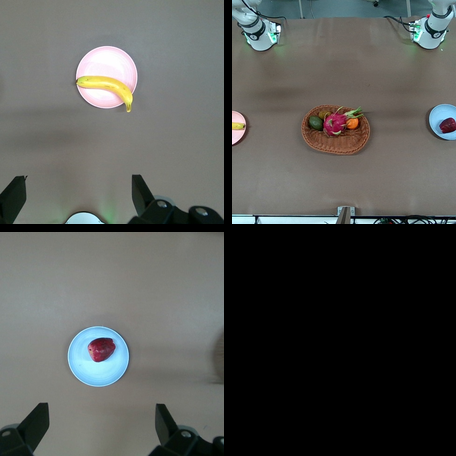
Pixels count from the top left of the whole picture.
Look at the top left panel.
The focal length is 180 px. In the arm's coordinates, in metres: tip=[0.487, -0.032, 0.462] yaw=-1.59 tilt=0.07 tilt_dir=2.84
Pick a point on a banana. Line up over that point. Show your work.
Banana: at (108, 84)
Going straight down, the gripper lands at: (88, 105)
Error right in the picture ≈ 0.066 m
Error up in the picture ≈ 0.072 m
Picture right, in the arm's axes = (cos(yaw), sin(yaw)) = (cos(-1.59), sin(-1.59)) = (-0.019, -1.000)
Picture up, in the arm's axes = (-sin(yaw), cos(yaw)) = (1.000, -0.019)
Move = error right × picture right + error up × picture up = 0.066 × (-0.019, -1.000) + 0.072 × (1.000, -0.019) = (0.071, -0.067) m
Target = tip + move = (0.487, -0.032) + (0.071, -0.067) = (0.558, -0.099) m
Length of the move = √(0.071² + (-0.067)²) = 0.098 m
Already lined up (within 0.02 m)? 0.098 ≥ 0.02, so no
